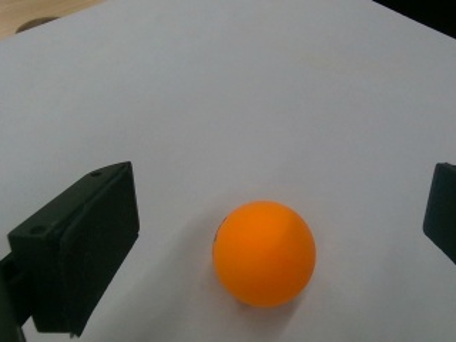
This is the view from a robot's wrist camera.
How much jaw opening does the orange ball located at (x=264, y=247) require, in centimetres? Answer in JSON.
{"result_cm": 3.8}
